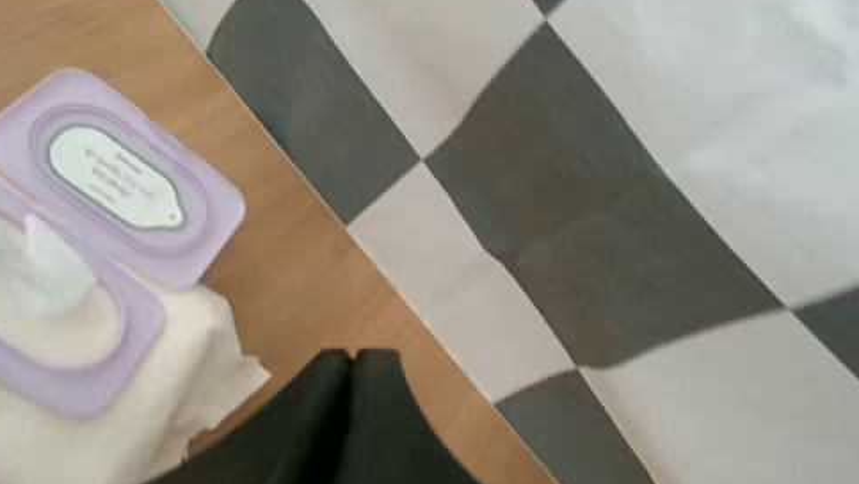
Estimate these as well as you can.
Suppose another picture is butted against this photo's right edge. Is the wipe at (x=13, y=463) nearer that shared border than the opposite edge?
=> no
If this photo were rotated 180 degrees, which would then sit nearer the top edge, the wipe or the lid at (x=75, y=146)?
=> the wipe
